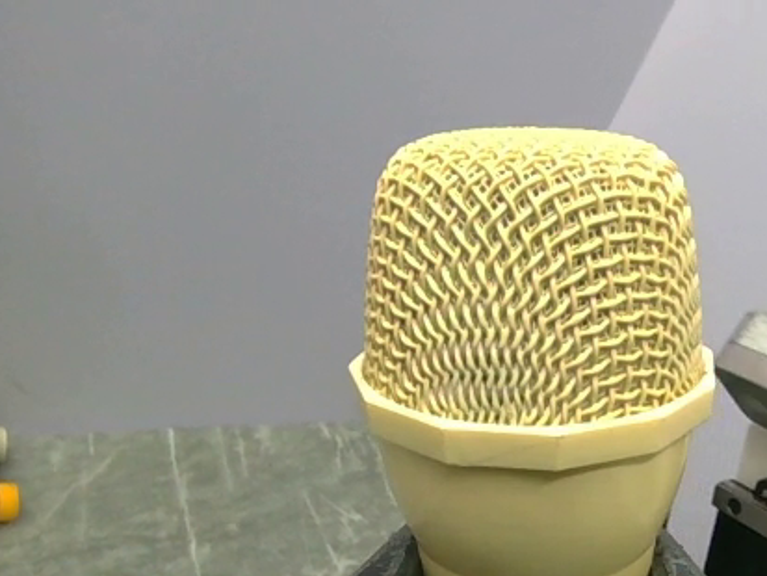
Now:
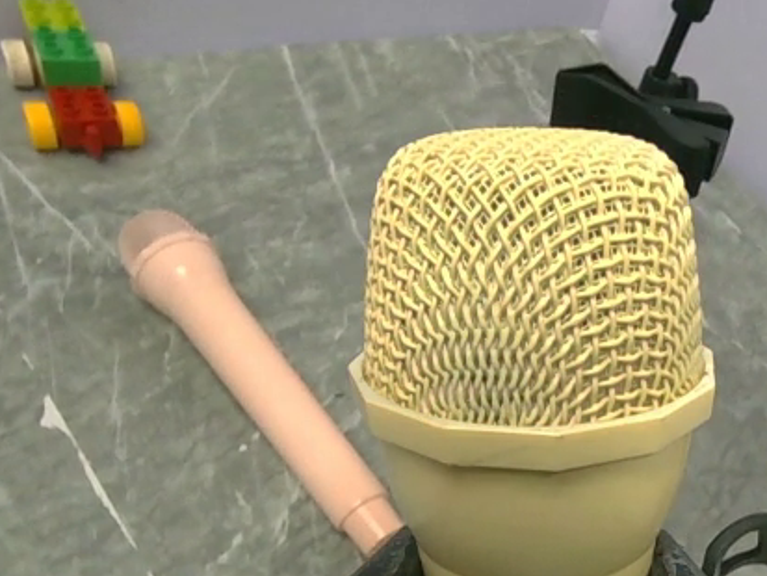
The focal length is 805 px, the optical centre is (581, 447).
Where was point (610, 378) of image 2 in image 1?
moved
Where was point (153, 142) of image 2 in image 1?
[25, 517]
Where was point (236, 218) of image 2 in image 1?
out of view
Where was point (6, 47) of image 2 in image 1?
out of view
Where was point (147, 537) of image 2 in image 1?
out of view
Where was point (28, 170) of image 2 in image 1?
out of view
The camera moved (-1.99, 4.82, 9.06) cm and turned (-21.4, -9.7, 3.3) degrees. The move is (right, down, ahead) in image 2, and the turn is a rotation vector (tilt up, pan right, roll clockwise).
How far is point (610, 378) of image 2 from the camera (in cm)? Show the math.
Match in image 1: it moved, so can't triangulate
Depth ≈ 9.4 cm
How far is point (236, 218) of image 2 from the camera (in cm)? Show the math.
Match in image 1: out of view, so can't triangulate
Depth ≈ 52.1 cm
